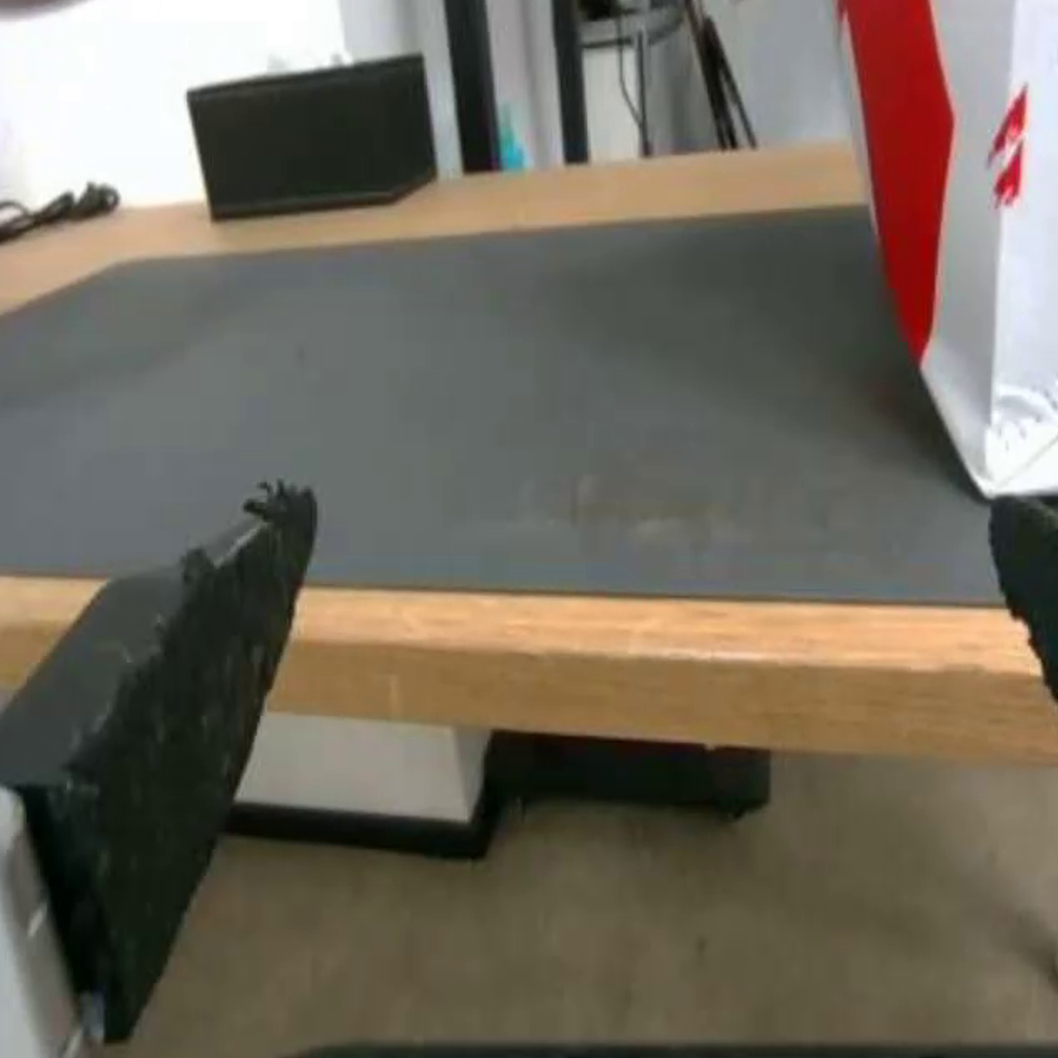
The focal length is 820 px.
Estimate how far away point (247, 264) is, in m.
0.644
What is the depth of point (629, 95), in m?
1.935
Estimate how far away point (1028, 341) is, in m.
0.243
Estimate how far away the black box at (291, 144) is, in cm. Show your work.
True size ≈ 22.5 cm
Edge pixels: (199, 158), (428, 124)
Size in the image = √((428 - 199)² + (158 - 124)²) = 232 px
Depth = focal length × true size / size in the image = 820 × 22.5 / 232 = 79.5 cm
